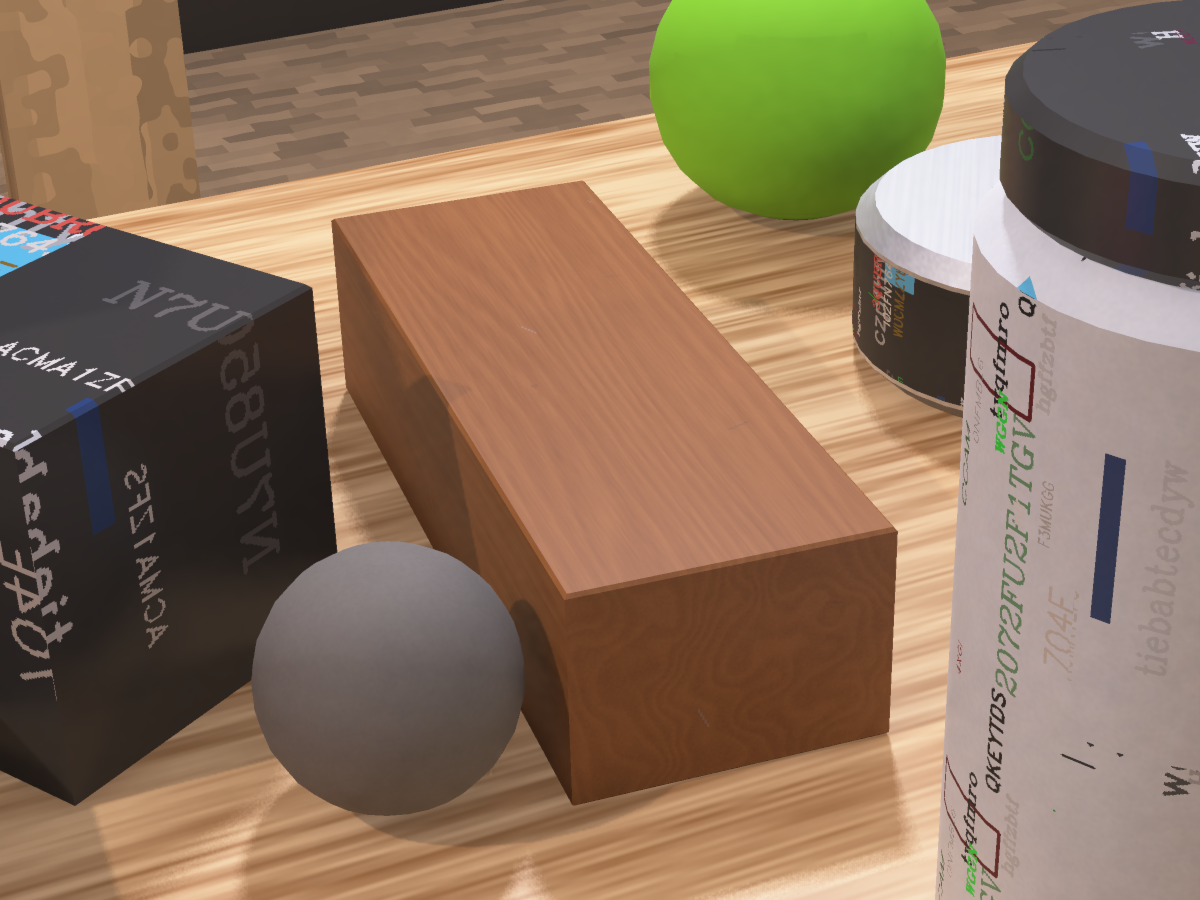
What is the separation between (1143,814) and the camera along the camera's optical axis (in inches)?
11.10

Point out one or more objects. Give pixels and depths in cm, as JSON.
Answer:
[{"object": "ball", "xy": [388, 678], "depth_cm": 34.1}]

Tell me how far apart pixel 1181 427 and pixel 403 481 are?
0.728ft

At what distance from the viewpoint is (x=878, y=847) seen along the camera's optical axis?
1.168 feet

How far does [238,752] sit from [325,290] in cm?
18.1

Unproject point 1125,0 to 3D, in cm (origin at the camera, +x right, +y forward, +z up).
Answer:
(66.3, 290.4, 56.7)

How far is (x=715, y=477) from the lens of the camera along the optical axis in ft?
1.239

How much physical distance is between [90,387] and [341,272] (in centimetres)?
12.8

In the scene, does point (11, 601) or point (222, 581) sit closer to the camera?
point (11, 601)

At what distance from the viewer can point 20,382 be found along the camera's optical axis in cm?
35.5

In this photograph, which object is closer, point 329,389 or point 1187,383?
point 1187,383

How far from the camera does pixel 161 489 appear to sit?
36.7cm

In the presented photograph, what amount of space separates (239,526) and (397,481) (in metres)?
0.076

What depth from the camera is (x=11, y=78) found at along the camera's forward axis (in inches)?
72.22

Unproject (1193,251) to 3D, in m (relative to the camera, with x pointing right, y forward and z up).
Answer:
(0.064, 0.249, 0.021)

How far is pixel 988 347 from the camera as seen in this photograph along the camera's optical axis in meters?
0.276

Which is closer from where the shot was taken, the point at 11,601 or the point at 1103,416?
the point at 1103,416

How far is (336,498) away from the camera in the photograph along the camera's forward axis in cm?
45.5
